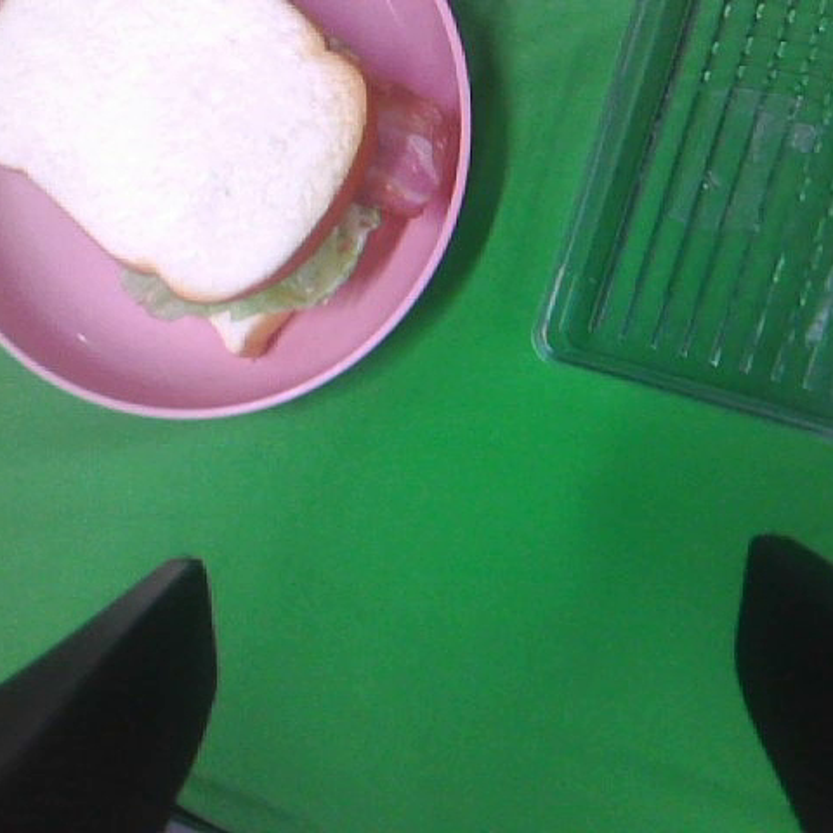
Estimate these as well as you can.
<question>What's the image-vertical offset of the bread seen at (193, 129) from the gripper's line in the wrist camera? Reply in plain English.</question>
<answer>Nudge it 4.9 cm up.</answer>
<question>Is it a move to the right to line the TCP up with the plate seen at (32, 276)?</question>
<answer>No.</answer>
<question>How big is the sideways gap from the hand to the bread seen at (193, 129), and which way? Reply in plain English.</question>
<answer>Around 8.3 cm left.</answer>
<question>How far should I advance the hand so its fingertips are level with the plate seen at (32, 276)? Reply in plain English.</question>
<answer>Around 23.1 cm to go.</answer>
